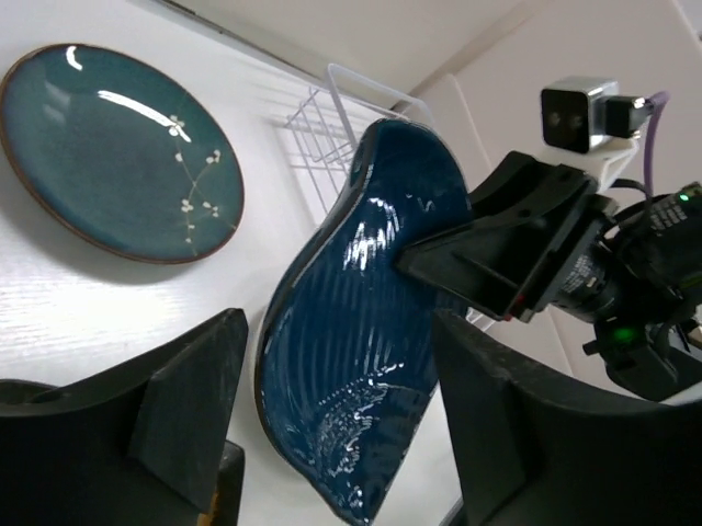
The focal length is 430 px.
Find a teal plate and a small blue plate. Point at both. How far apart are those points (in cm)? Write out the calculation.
Teal plate: at (111, 145), depth ≈ 38.3 cm
Small blue plate: at (344, 375), depth ≈ 22.0 cm
Gap across the image ≈ 27.1 cm
Depth gap = 38.3 - 22.0 = 16.3 cm
Distance = √(gap across the image² + depth gap²) = √(27.1² + 16.3²) = 31.6 cm
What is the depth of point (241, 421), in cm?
39.7
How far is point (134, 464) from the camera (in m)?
0.075
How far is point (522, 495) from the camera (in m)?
0.072
